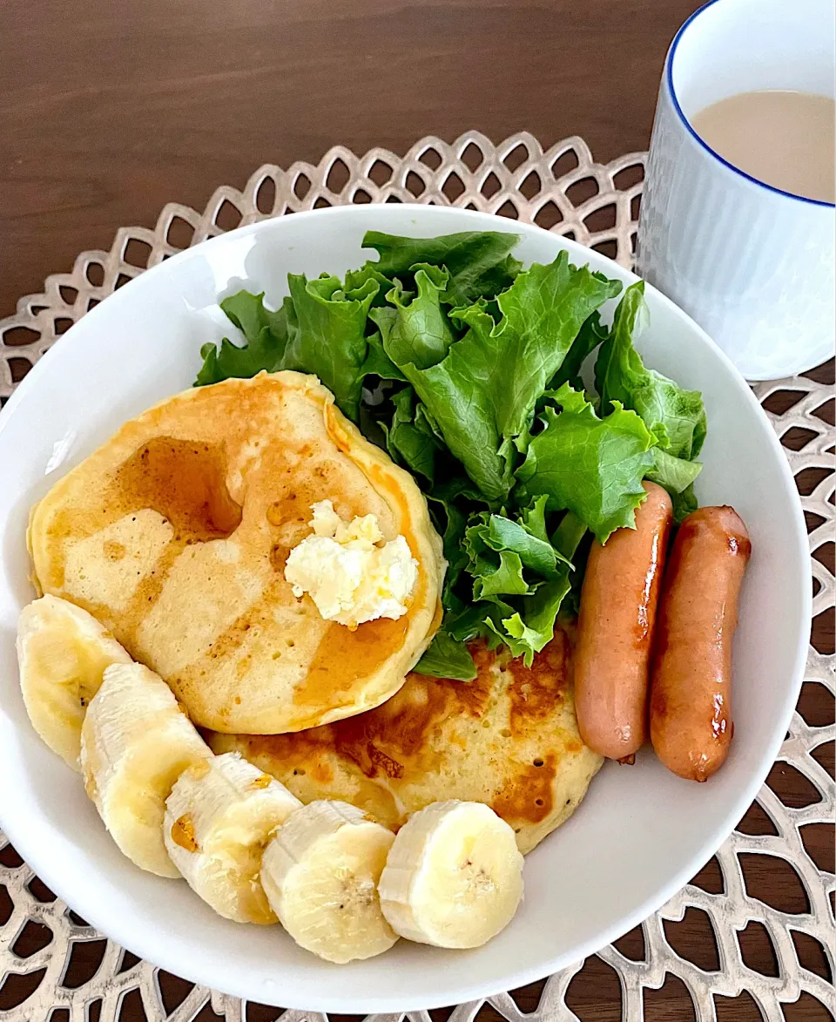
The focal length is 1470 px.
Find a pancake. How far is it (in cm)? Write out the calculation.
Position in the image: (231, 547)
Edge pixels: (84, 461), (415, 660)
Size in the image = sqrt((415 - 84)**2 + (660 - 461)**2) = 386 px
Actual size ~ 11.2 cm
Distance from the camera = focal length * actual size / size in the image = 1470 * 11.2 / 386 = 42.7 cm
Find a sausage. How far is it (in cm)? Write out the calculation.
Position in the image: (619, 630)
Edge pixels: (601, 754), (646, 483)
Size in the image = sqrt((646 - 601)**2 + (754 - 483)**2) = 275 px
Actual size ~ 7.6 cm
Distance from the camera = focal length * actual size / size in the image = 1470 * 7.6 / 275 = 40.6 cm
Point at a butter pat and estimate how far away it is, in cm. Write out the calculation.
Position in the image: (352, 568)
Edge pixels: (299, 544), (407, 596)
Size in the image = sqrt((407 - 299)**2 + (596 - 544)**2) = 120 px
Actual size ~ 3.3 cm
Distance from the camera = focal length * actual size / size in the image = 1470 * 3.3 / 120 = 40.4 cm
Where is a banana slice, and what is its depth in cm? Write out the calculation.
Position in the image: (136, 760)
Edge pixels: (131, 663), (142, 868)
Size in the image = sqrt((142 - 131)**2 + (868 - 663)**2) = 205 px
Actual size ~ 5.5 cm
Distance from the camera = focal length * actual size / size in the image = 1470 * 5.5 / 205 = 39.4 cm
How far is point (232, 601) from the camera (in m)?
0.421
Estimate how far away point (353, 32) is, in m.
0.573
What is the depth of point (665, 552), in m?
0.425
